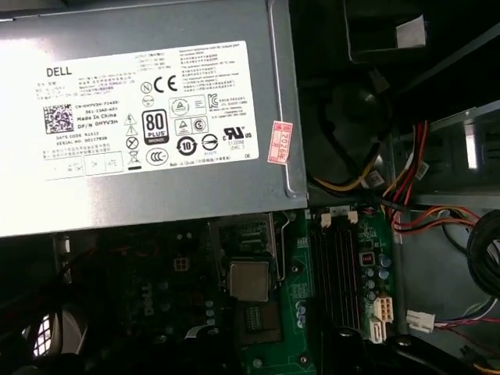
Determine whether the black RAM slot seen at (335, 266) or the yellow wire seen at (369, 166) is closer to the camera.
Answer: The yellow wire is closer to the camera.
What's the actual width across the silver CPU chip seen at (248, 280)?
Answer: Looks like 3.1 centimeters.
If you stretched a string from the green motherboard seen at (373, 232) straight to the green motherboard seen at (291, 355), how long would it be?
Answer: Around 12.1 centimeters, point to point.
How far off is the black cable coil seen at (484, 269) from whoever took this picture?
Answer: It's about 21.5 centimeters away.
